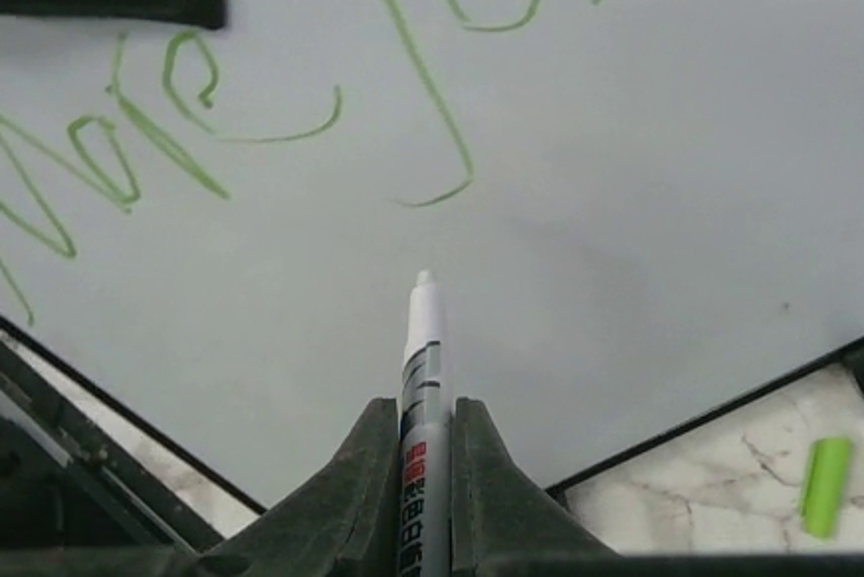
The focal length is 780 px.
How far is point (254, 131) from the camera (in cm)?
25.6
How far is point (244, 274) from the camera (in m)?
0.288
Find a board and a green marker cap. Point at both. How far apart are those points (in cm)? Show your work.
Board: at (700, 106), depth ≈ 25.7 cm
Green marker cap: at (831, 453), depth ≈ 32.1 cm
Offset across the image ≈ 14.7 cm
Depth offset = 32.1 - 25.7 = 6.4 cm
Total distance = √(offset across the image² + depth offset²) = √(14.7² + 6.4²) = 16.0 cm
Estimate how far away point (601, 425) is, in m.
0.343
